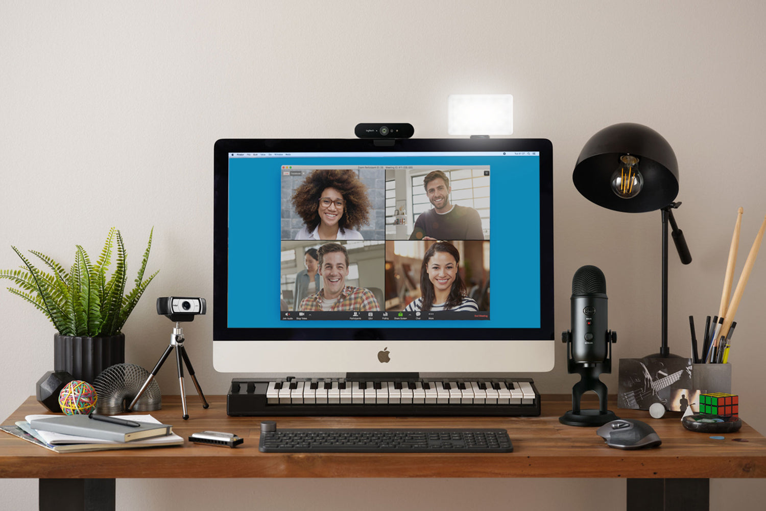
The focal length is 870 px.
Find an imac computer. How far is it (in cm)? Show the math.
Location: (384, 256)
Edges: (214, 258), (551, 254)
Span in the image = √((551 - 214)² + (258 - 254)²) = 337 px
True span ≈ 64.9 cm
Distance = focal length · true span / span in the image = 870 · 64.9 / 337 = 167.5 cm
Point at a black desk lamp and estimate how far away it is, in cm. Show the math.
Location: (634, 185)
Edges: (611, 127), (669, 354)
Span in the image = √((669 - 611)² + (354 - 127)²) = 234 px
True span ≈ 45.3 cm
Distance = focal length · true span / span in the image = 870 · 45.3 / 234 = 168.4 cm
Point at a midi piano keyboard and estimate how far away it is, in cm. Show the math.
Location: (382, 398)
Edges: (228, 398), (539, 398)
Span in the image = 539 - 228 = 311 px
True span ≈ 58.4 cm
Distance = focal length · true span / span in the image = 870 · 58.4 / 311 = 163.4 cm
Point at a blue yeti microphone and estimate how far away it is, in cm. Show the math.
Location: (589, 346)
Edges: (588, 424), (589, 265)
Span in the image = √((589 - 588)² + (424 - 265)²) = 159 px
True span ≈ 29.1 cm
Distance = focal length · true span / span in the image = 870 · 29.1 / 159 = 159.2 cm
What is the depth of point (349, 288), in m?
1.67
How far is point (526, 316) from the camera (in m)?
1.66
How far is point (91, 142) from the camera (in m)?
1.88
